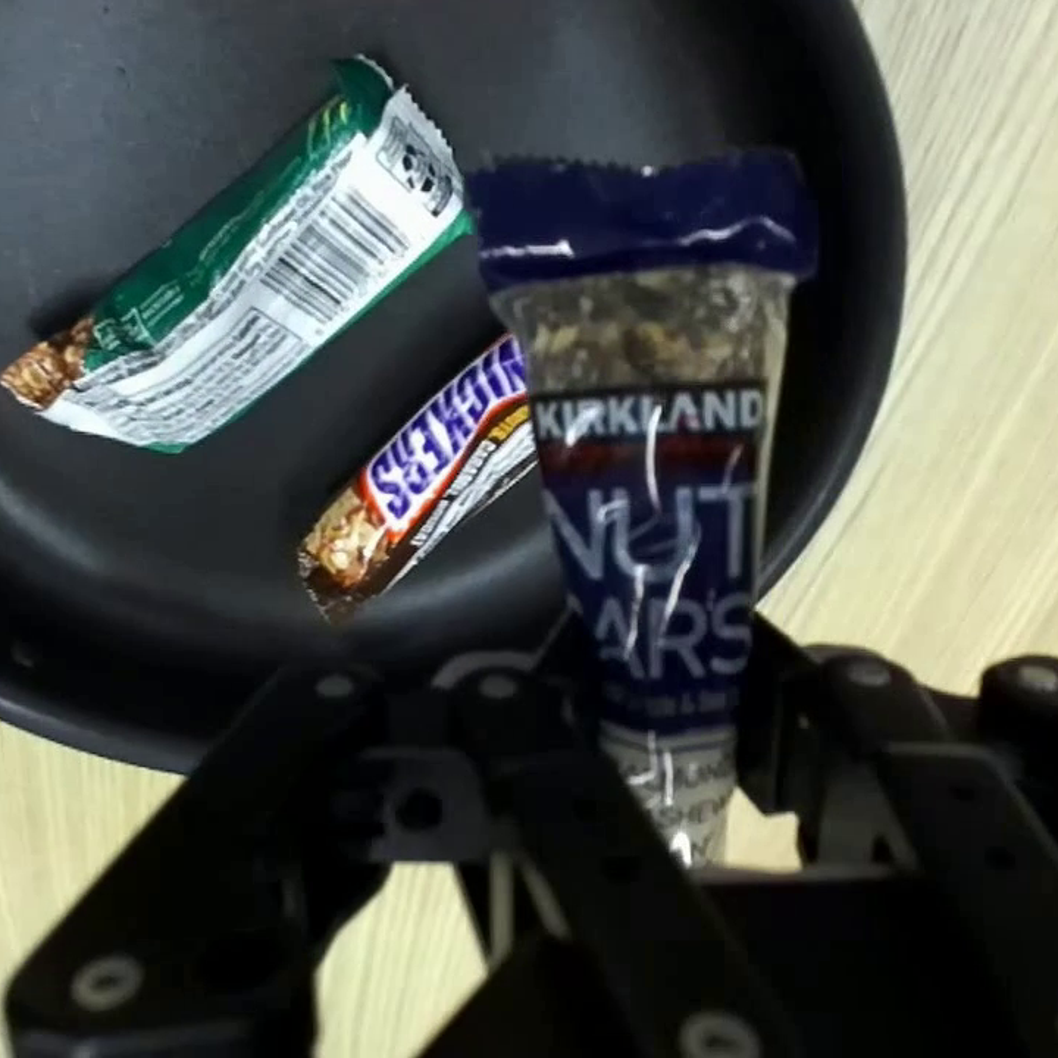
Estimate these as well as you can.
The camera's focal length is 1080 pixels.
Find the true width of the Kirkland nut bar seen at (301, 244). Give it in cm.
4.4 centimetres
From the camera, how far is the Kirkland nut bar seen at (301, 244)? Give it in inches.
9.9 inches
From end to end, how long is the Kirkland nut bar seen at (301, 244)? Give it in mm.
122 millimetres
